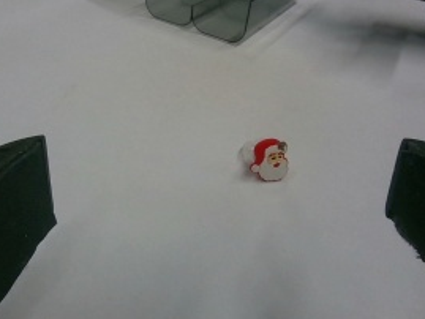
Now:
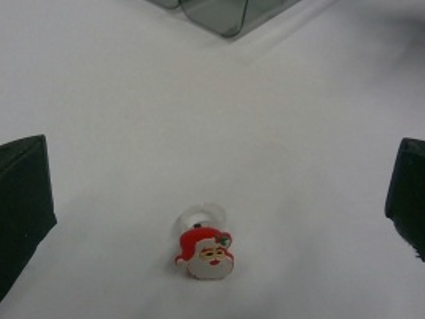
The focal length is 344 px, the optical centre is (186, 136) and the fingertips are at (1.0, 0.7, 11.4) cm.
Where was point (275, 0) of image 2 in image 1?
[263, 15]
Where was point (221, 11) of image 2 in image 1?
[227, 23]
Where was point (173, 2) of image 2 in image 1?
[185, 19]
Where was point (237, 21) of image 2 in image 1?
[240, 29]
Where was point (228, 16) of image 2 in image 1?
[230, 27]
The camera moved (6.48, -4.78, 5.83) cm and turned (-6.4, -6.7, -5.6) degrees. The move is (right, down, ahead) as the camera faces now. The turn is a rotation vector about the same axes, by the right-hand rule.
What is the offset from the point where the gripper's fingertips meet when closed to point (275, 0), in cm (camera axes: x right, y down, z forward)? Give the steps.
Match in image 1: (263, 15)
Lens distortion: small
With the camera's turn undone = (263, 15) rotated by (6.4, 6.7, 5.6) degrees = (326, -25)
Disparity in x = 326 - 275 = 51 px
Pixels from centre = 326 - 186 = 140 px
Depth = (focal length · move right - pixels from centre · move ahead) / disparity = (344 · 6.48 - 140 · 5.83) / 51 = (2229.12 - 816.2) / 51 = 1412.92 / 51 = 27.7 cm
Right of the camera = (x - centre x) · depth / focal length = (275 - 186) · 27.7 / 344 = 7.2 cm
Down from the camera = (y - centre y) · depth / focal length = (0 - 136) · 27.7 / 344 = -11.0 cm
From the fingertips = (right, down, depth) - fingertips = (7.2, -11.0, 27.7) - (1.0, 0.7, 11.4) = (6.2, -11.7, 16.3) cm
Between the fingers? no
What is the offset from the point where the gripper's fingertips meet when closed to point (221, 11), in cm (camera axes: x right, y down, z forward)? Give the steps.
Match in image 1: (227, 23)
Lens distortion: small
With the camera's turn undone = (227, 23) rotated by (6.4, 6.7, 5.6) degrees = (285, -18)
Disparity in x = 285 - 221 = 64 px
Pixels from centre = 285 - 186 = 99 px
Depth = (focal length · move right - pixels from centre · move ahead) / disparity = (344 · 6.48 - 99 · 5.83) / 64 = (2229.12 - 577.17) / 64 = 1651.95 / 64 = 25.8 cm
Right of the camera = (x - centre x) · depth / focal length = (221 - 186) · 25.8 / 344 = 2.6 cm
Down from the camera = (y - centre y) · depth / focal length = (11 - 136) · 25.8 / 344 = -9.4 cm
From the fingertips = (right, down, depth) - fingertips = (2.6, -9.4, 25.8) - (1.0, 0.7, 11.4) = (1.6, -10.1, 14.4) cm
Between the fingers? no
